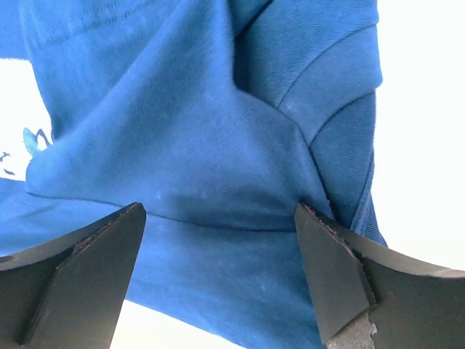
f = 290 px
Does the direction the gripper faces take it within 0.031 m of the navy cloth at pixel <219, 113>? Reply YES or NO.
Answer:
NO.
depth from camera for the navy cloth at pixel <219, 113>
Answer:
~0.132 m.
